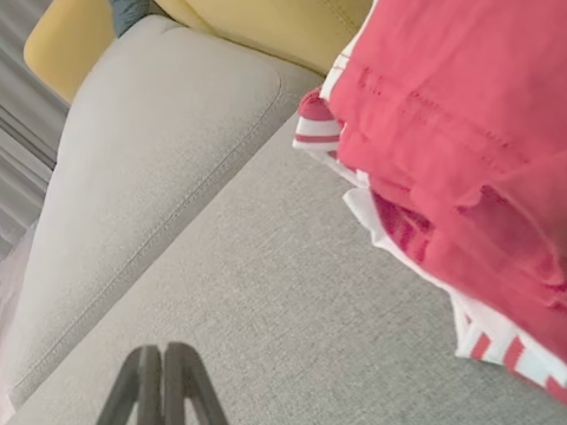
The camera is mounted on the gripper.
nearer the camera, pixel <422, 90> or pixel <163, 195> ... pixel <422, 90>
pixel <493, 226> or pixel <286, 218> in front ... pixel <493, 226>
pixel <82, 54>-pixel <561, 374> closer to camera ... pixel <561, 374>
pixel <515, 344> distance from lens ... 16.6cm
